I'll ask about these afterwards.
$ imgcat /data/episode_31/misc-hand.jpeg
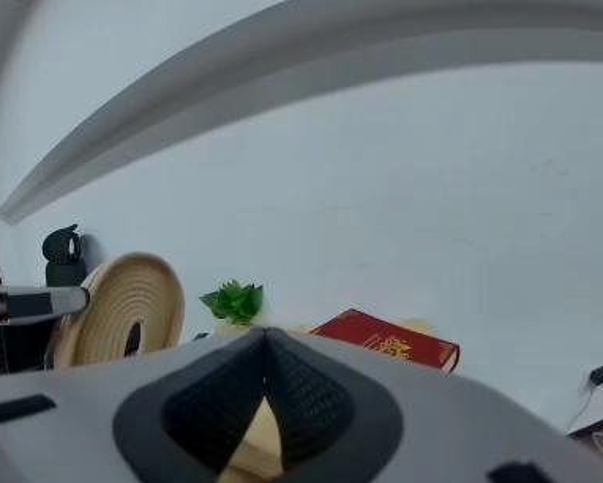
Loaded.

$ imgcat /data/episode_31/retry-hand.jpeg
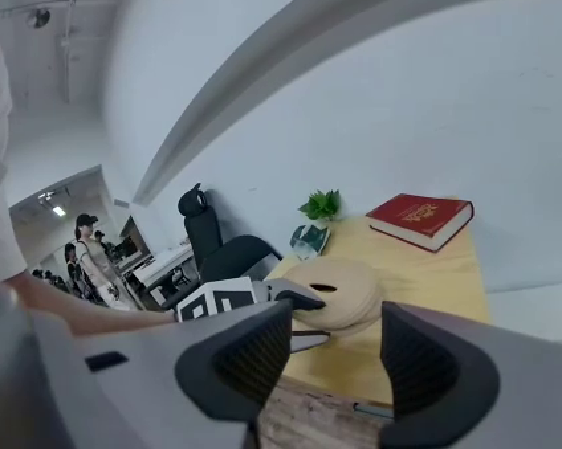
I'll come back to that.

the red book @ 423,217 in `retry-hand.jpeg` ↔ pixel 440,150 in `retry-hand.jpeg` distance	26.8 cm
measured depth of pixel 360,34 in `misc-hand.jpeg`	47.2 cm
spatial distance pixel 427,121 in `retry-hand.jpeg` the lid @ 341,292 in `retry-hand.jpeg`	57.3 cm
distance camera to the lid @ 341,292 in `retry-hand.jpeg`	34.4 cm
